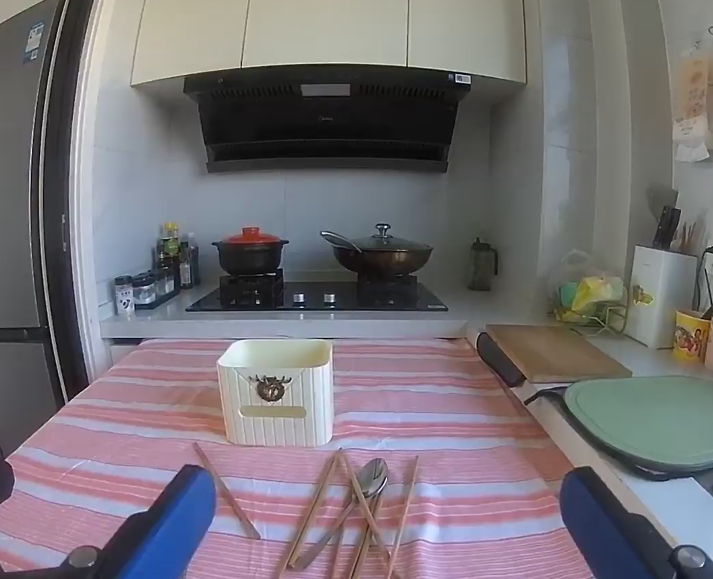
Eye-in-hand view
**Question:** Between pixel (615, 172) and pixel (510, 204), what's closest to the camera?
(A) pixel (510, 204)
(B) pixel (615, 172)
**Answer:** B

**Question:** What's the camera depth reading for pixel (206, 451)?
(A) 35.7 cm
(B) 54.4 cm
(C) 23.5 cm
**Answer:** B

**Question:** Can you tell how far pixel (570, 280) is from the camera?
(A) 49.1 cm
(B) 23.5 cm
(C) 102.7 cm
(D) 214.8 cm
**Answer:** C

**Question:** Please report the distance between the lens and pixel (290, 123).
(A) 134.8 cm
(B) 85.2 cm
**Answer:** A

**Question:** Quick one: depth of pixel (423, 321)?
(A) 12.7 cm
(B) 105.7 cm
(C) 52.2 cm
(D) 25.7 cm
**Answer:** B

**Question:** Checking: how far is pixel (367, 342) from my camera right now?
(A) 104.0 cm
(B) 54.0 cm
**Answer:** A

